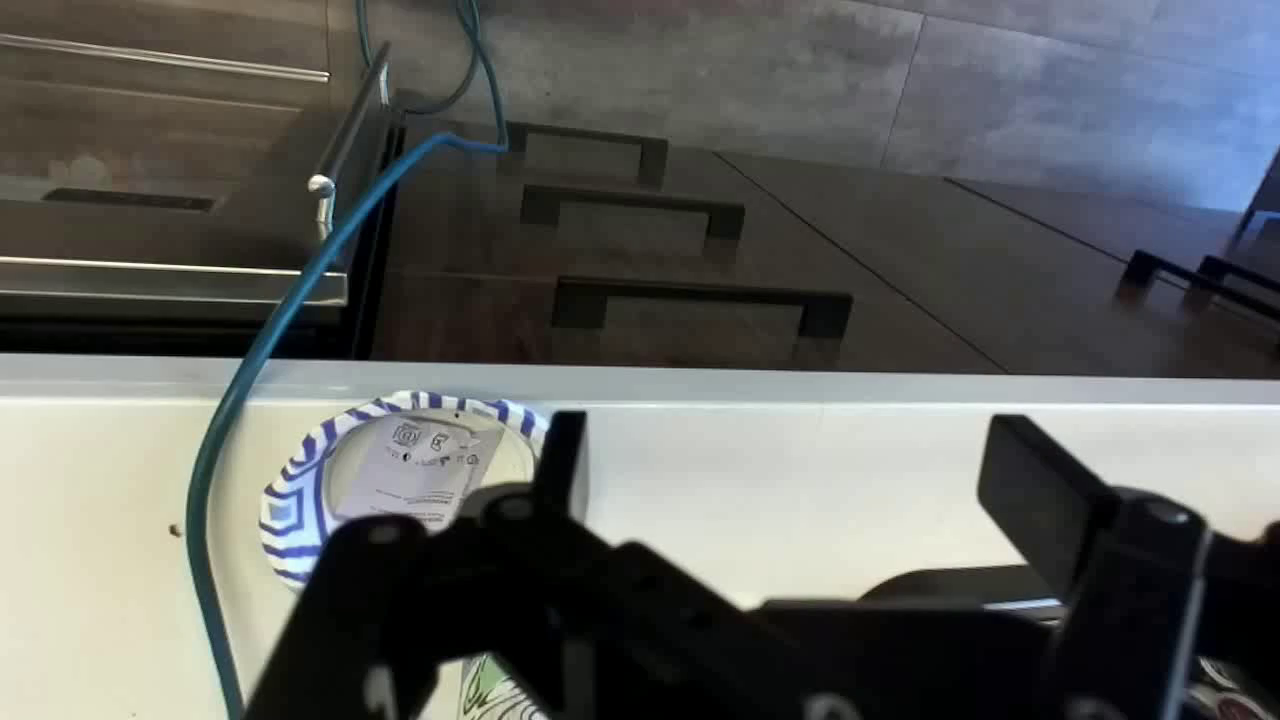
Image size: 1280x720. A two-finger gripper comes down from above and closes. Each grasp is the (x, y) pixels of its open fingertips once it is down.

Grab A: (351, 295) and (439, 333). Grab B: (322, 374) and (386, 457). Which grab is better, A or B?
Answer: B

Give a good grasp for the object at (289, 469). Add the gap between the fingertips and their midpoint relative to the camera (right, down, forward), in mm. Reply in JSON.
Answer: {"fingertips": [[340, 379], [385, 442]], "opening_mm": 40, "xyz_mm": [-132, 23, 344]}

